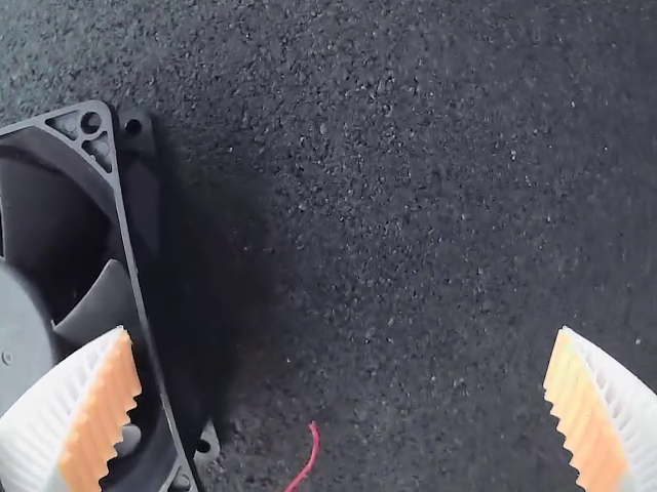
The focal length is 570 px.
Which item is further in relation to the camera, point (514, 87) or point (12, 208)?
point (514, 87)

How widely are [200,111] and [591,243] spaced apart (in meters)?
0.11

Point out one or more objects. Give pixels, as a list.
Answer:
- red wire (315,443)

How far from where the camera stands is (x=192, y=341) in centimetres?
13.9

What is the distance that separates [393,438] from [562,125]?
96 mm

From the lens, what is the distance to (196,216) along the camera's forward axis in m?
0.14

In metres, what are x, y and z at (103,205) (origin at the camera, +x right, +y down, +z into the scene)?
(-0.049, -0.011, 0.109)

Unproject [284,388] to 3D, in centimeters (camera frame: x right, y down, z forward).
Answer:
(-1.3, 3.4, 14.2)

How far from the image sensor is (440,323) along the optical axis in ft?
0.46

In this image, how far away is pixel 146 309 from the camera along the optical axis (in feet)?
0.35

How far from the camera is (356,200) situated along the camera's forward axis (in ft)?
0.45

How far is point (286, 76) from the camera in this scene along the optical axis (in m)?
0.13

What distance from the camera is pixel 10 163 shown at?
10.3 cm

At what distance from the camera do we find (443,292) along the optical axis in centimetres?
14.0

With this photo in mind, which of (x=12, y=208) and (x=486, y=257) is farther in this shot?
(x=486, y=257)

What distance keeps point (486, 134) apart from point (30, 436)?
12.6 cm

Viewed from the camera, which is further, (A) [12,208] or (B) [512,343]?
(B) [512,343]

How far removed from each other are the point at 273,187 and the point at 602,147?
0.09 meters
